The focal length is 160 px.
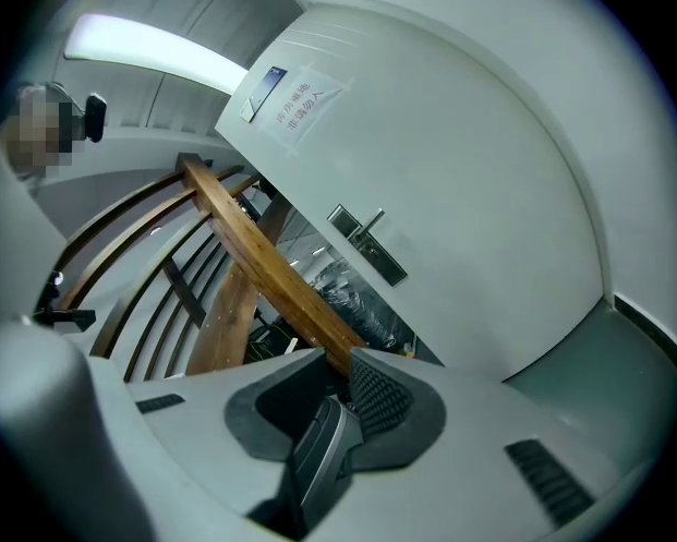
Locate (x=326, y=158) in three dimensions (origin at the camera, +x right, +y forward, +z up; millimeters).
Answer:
(-41, 510, 393)

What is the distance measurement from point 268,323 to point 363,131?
4.650 feet

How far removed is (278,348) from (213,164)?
159.2 centimetres

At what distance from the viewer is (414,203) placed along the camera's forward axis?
18.51 inches

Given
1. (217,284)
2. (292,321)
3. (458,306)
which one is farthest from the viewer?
(217,284)

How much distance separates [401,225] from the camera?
1.662ft

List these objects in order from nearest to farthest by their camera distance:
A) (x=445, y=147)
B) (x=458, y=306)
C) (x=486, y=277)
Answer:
(x=445, y=147) → (x=486, y=277) → (x=458, y=306)

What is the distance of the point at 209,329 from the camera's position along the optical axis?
533 millimetres

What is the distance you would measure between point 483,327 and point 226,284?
113.8 centimetres

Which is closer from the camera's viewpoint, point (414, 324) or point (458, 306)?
point (458, 306)

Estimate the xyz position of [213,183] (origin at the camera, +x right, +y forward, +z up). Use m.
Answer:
(-0.781, 0.807, 0.545)

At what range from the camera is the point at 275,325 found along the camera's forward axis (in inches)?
46.58

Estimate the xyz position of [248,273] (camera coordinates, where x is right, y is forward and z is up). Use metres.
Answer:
(-0.467, 0.788, -0.012)

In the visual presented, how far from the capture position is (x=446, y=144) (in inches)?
14.74

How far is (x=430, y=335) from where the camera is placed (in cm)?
59.6

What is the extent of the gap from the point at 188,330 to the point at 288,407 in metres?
2.173

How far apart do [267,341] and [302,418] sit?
119.0cm

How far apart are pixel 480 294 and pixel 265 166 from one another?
0.973 meters

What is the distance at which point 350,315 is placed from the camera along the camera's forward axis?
131.5cm

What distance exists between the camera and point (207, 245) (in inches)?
80.83

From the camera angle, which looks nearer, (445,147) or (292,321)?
(445,147)

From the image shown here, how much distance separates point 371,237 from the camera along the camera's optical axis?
54.9 cm

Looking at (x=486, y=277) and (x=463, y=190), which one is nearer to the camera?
(x=463, y=190)
